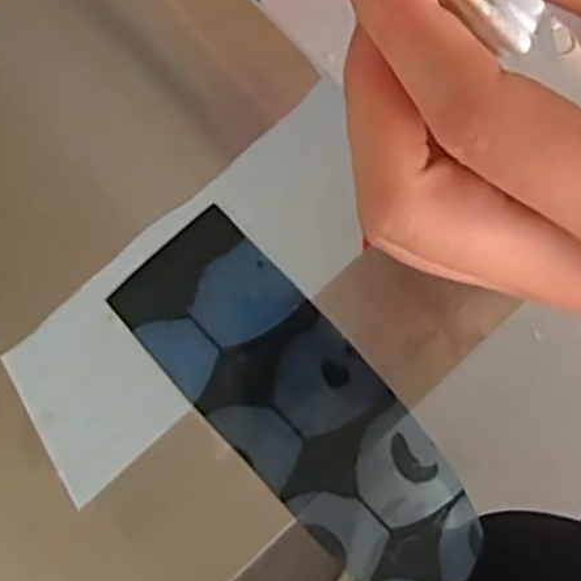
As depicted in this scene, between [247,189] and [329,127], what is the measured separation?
44 mm

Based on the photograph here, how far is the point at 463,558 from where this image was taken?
31.9cm

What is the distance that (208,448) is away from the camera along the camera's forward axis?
318 mm

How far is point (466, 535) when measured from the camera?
322mm

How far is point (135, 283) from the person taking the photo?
32.4 cm

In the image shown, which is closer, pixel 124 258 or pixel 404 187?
pixel 404 187

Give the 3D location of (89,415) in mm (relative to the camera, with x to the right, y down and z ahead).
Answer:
(-79, 48, 314)

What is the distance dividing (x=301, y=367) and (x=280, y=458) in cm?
3.7

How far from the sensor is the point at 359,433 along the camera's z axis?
0.317 meters

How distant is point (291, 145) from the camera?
326 mm

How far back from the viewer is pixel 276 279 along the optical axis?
0.323m

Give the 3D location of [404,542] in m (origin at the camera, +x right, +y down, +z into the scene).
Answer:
(0.045, 0.098, 0.316)

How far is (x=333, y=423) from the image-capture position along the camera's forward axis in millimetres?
317

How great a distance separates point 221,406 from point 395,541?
0.086 m

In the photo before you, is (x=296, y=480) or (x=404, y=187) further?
(x=296, y=480)

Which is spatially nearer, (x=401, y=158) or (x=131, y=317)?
(x=401, y=158)

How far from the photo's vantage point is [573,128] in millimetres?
135

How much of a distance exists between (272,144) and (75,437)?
5.58 inches

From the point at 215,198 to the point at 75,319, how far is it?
0.075 meters

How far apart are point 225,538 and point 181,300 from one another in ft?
0.312

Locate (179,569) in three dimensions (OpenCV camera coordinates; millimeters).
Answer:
(-43, 107, 313)
